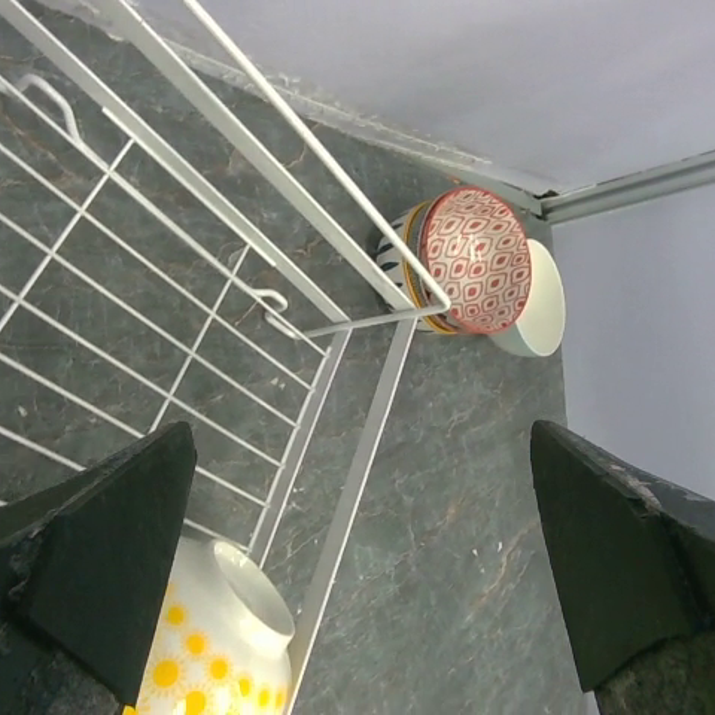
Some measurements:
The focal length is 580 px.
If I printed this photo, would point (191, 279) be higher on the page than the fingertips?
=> Yes.
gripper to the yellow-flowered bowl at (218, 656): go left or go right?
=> Left, I think.
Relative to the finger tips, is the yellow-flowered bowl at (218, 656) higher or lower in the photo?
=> In the photo, the yellow-flowered bowl at (218, 656) appears lower than the finger tips.
